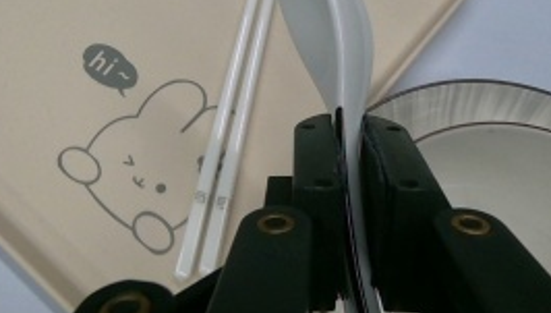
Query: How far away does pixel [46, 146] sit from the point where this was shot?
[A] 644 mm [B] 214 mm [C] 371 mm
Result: B
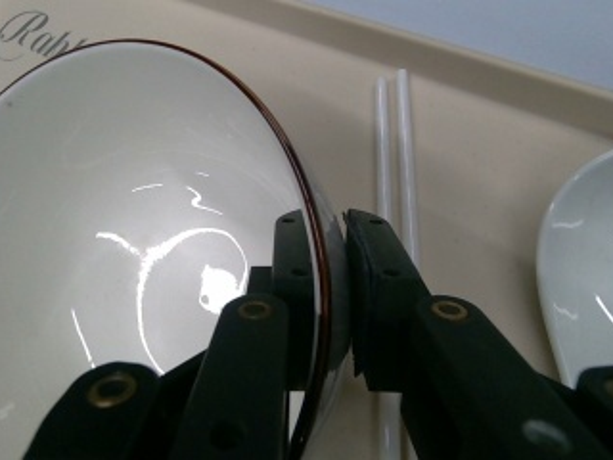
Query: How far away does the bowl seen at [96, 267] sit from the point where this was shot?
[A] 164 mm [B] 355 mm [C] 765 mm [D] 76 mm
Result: A
